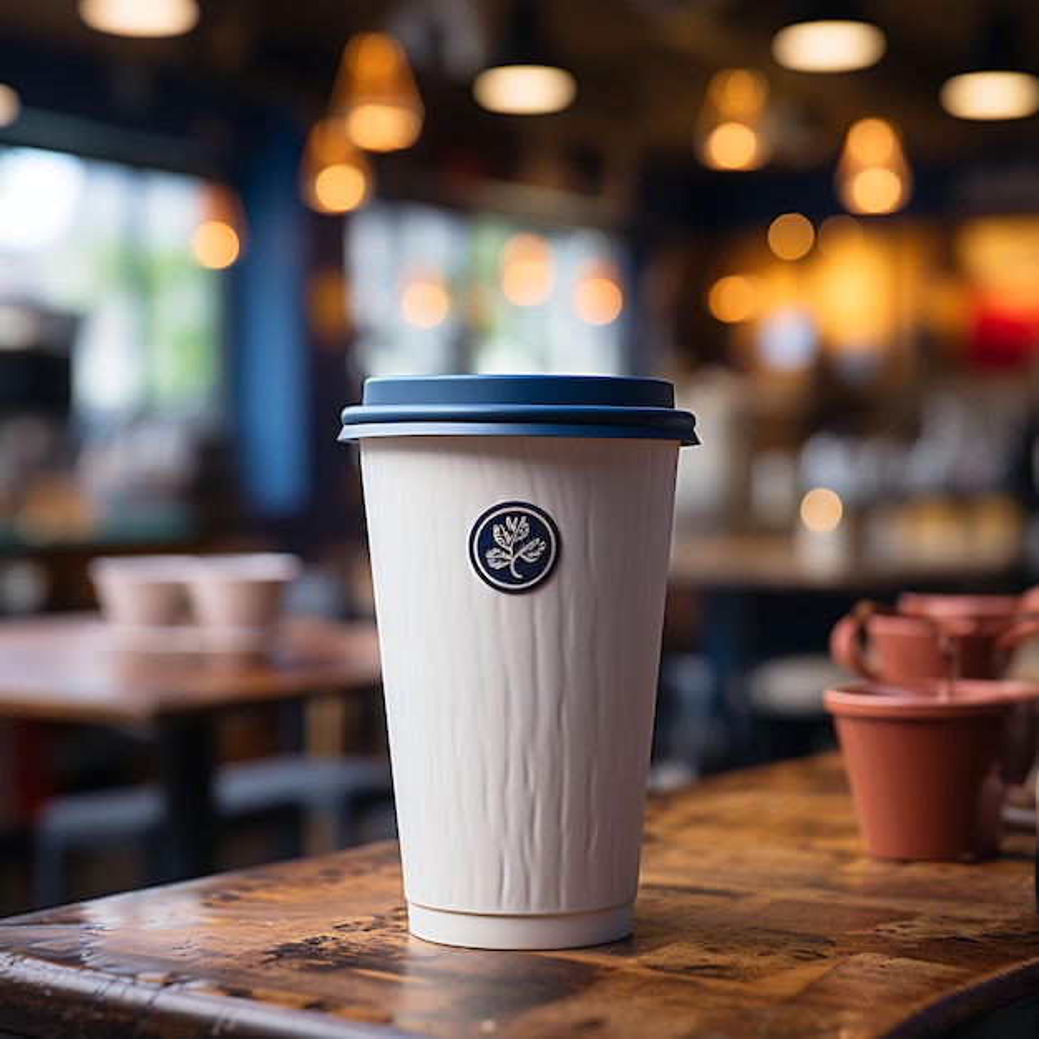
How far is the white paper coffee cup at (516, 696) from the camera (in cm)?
87.2
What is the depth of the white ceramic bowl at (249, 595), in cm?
282.4
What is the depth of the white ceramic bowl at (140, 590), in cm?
287.3
